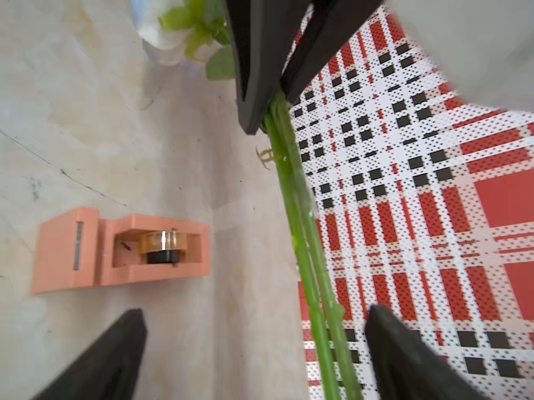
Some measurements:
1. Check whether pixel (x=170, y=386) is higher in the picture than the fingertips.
No.
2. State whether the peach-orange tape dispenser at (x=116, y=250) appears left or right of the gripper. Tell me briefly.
I'm going with left.
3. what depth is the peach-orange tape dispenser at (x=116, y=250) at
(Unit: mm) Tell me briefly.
It's about 205 mm away.
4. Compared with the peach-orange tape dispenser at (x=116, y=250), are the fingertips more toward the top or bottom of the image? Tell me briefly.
The fingertips are nearer the bottom of the image than the peach-orange tape dispenser at (x=116, y=250).
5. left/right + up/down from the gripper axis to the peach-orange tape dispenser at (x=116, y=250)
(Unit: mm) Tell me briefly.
Go 107 mm left and 49 mm down.
